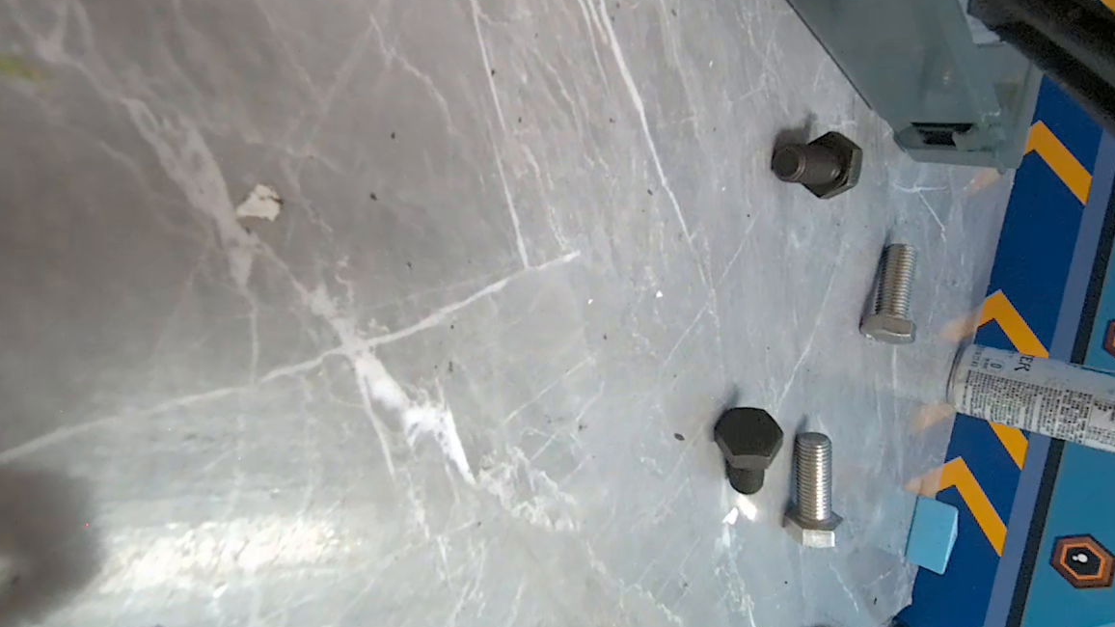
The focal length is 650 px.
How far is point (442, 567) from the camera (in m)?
0.163
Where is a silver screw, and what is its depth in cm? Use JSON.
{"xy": [890, 323], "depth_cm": 35.1}
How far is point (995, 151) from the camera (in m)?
0.308
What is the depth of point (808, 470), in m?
0.317
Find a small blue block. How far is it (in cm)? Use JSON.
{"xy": [936, 516], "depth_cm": 54.5}
